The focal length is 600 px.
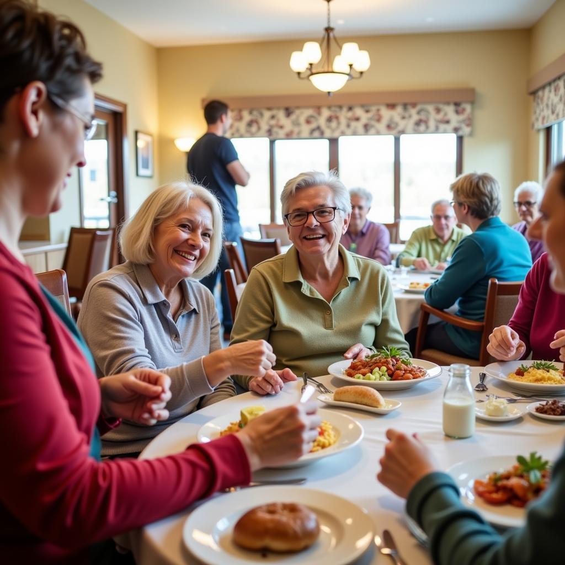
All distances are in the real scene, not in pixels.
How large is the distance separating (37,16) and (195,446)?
66 centimetres

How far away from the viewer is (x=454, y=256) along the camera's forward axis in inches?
117

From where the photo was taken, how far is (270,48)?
7.71 m

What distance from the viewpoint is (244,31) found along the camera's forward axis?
285 inches

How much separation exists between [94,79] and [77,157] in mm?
127

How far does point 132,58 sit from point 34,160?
712 cm

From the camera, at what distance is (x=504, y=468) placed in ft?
3.20

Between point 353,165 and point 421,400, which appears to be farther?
point 353,165

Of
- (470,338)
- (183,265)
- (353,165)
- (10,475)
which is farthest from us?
(353,165)

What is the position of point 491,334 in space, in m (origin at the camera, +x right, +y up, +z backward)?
(0.60, -0.15, -1.73)

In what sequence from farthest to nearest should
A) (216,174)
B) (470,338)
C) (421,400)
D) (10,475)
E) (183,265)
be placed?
(216,174), (470,338), (183,265), (421,400), (10,475)

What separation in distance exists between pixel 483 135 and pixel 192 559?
7497 millimetres

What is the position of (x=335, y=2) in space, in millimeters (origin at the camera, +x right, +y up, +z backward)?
(546, 2873, -6176)

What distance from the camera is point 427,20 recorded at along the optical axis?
22.5 ft

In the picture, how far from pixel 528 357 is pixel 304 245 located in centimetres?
88

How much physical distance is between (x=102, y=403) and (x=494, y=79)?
7.35 meters

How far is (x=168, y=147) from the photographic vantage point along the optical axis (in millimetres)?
8133

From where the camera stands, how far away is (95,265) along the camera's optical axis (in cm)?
461

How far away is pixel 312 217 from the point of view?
2047 millimetres

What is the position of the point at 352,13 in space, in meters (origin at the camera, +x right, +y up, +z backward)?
(0.76, 2.94, -6.58)

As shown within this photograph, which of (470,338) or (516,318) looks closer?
(516,318)

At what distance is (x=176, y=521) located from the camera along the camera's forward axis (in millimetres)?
883

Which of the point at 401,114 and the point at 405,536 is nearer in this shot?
the point at 405,536
